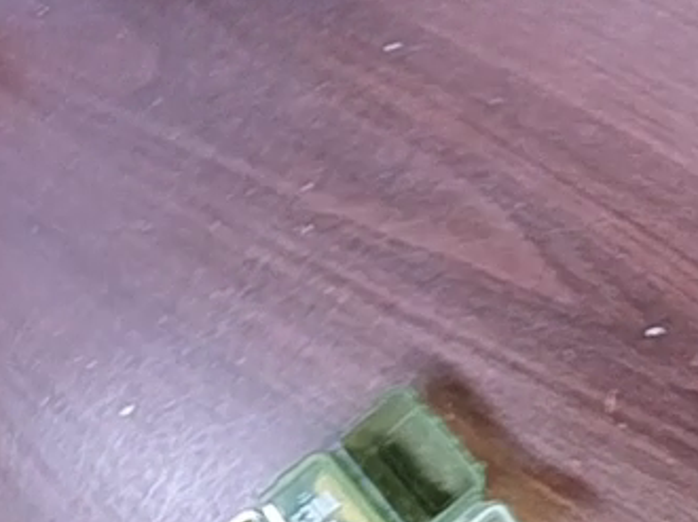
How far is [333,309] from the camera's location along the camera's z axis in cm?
23.4

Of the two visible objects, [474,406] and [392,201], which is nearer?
[474,406]

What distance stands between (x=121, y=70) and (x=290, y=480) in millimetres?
181

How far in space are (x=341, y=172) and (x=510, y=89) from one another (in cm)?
6.3

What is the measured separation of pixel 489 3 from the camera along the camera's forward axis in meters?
0.238

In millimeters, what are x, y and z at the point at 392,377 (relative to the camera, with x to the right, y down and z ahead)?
(14, 36, 224)

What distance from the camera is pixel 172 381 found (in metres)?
0.246

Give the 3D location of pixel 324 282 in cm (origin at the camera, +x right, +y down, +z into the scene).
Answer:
(-0.8, 0.7, 23.6)

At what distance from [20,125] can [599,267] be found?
0.247 m

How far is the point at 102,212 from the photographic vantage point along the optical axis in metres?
0.270

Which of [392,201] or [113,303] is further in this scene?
[113,303]

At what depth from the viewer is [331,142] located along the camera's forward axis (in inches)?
9.67

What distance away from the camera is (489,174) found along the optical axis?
22.6cm

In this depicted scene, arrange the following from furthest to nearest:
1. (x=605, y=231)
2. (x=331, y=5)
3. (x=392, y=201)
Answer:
(x=331, y=5) > (x=392, y=201) > (x=605, y=231)

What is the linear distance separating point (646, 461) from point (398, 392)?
0.260 feet

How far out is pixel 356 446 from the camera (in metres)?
0.211

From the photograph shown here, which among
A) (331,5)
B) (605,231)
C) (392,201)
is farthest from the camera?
(331,5)

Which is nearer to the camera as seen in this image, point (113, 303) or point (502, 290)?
point (502, 290)

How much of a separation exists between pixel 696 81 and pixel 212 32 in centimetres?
18.1

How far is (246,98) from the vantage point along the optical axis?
260 mm

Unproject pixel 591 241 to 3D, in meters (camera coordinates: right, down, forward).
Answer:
(0.074, -0.006, 0.212)

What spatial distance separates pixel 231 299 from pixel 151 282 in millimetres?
34

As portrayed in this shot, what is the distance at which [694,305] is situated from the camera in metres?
0.199
